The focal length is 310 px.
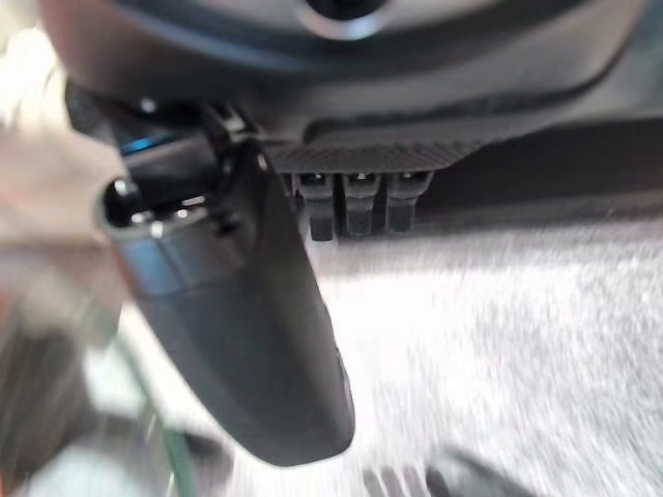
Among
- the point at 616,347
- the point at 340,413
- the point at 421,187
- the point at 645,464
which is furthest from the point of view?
the point at 616,347

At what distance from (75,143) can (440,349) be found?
61.0 centimetres

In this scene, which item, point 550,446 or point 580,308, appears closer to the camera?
point 550,446

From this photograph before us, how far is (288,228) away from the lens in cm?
6.7

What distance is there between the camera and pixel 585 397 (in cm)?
36.0

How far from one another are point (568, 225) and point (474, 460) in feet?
1.23

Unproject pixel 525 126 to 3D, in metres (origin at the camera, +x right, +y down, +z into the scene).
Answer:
(0.039, -0.026, 0.061)

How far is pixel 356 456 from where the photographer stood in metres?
0.39

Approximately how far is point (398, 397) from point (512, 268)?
0.26m

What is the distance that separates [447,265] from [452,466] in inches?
10.84

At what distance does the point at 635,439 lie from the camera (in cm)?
32.6

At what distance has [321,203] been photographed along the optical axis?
0.14 m

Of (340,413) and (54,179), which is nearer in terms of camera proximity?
(340,413)

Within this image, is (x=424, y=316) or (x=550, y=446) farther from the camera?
(x=424, y=316)

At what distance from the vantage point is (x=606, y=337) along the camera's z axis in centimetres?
38.8

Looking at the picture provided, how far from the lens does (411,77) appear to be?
5.1 centimetres

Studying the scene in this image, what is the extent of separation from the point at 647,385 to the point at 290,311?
19.21 inches

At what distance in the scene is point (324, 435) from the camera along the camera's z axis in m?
0.08

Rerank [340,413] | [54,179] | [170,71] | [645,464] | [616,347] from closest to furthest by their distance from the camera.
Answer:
[170,71] → [340,413] → [645,464] → [616,347] → [54,179]

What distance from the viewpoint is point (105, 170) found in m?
0.49

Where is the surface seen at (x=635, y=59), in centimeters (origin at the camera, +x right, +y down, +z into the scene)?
(6.2, -4.0, 6.1)

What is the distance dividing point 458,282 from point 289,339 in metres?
0.46

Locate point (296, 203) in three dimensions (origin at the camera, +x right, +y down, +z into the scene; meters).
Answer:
(-0.015, -0.025, 0.144)
